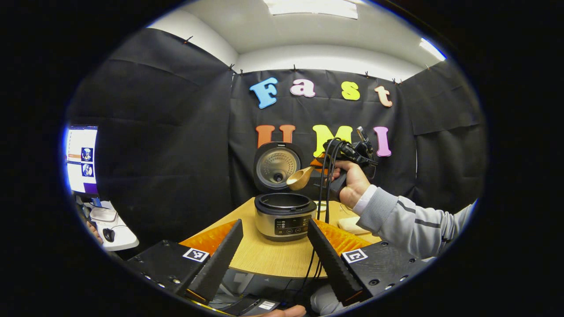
Estimate how far from the lens point 364,108 is. Use mm. Roughly is fine. Answer in JSON.
Answer:
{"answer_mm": 1002}
From this vantage point, how far off is point 355,134? Use mm. Roughly is fine. Answer in JSON.
Answer:
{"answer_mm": 1027}
2000 millimetres: is point 317,124 farther than that from the camera? Answer in JSON.
Answer:
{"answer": false}
Seen from the camera, which is farther off, point 196,227 or point 351,177? Answer in JSON.
Answer:
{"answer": "point 196,227"}
What's the depth to point 314,65? Use mm. Roughly is fine. Answer in JSON.
Answer:
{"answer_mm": 1103}
does the camera sit more than 2000 millimetres from point 253,149
Answer in JSON.
Answer:
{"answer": false}
What is the distance between point 351,177 and point 196,227, measured point to point? Use mm. Roughly is fine. Answer in JSON.
Answer:
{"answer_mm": 1019}
